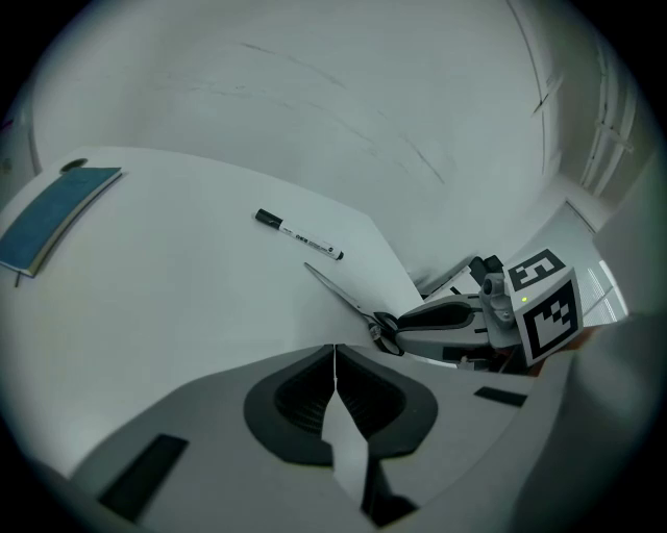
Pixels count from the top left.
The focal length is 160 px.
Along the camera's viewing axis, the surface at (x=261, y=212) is 21 cm out.
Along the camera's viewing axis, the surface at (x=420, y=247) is 104 cm out.
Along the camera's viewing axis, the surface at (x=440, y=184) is 69 cm out.
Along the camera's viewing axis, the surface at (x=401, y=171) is 60 cm out.
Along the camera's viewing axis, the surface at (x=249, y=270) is 16 cm out.
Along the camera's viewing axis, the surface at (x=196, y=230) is 15 cm out.
